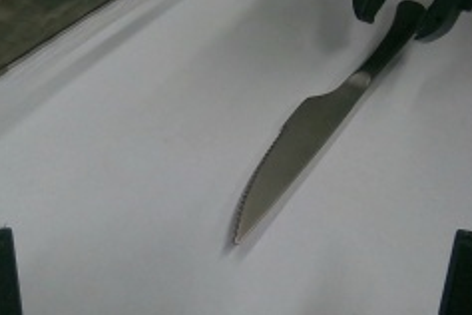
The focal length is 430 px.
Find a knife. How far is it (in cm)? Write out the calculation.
Pixel: (319, 116)
Edge pixels: (303, 103), (334, 129)
Size in pixels = sqrt((334 - 303)^2 + (129 - 103)^2) = 40 px
Actual size ≈ 2.0 cm
Distance = focal length * actual size / size in pixels = 430 * 2.0 / 40 = 21.5 cm
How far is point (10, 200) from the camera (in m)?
0.16
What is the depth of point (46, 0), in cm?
21.3
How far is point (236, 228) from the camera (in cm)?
16.2
